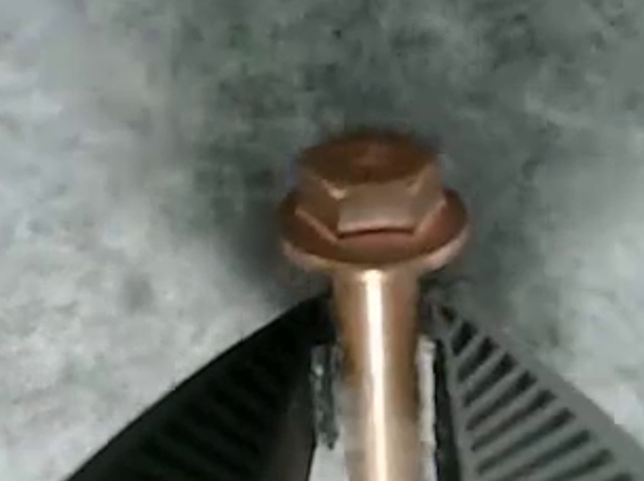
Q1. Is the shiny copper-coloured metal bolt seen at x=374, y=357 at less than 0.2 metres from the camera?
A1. yep

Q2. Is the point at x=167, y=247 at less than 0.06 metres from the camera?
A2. nope

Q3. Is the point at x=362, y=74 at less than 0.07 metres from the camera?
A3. nope

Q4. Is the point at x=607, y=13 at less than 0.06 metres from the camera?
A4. nope

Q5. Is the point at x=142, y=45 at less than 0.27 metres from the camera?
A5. yep

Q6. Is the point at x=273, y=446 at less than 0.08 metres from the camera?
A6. nope

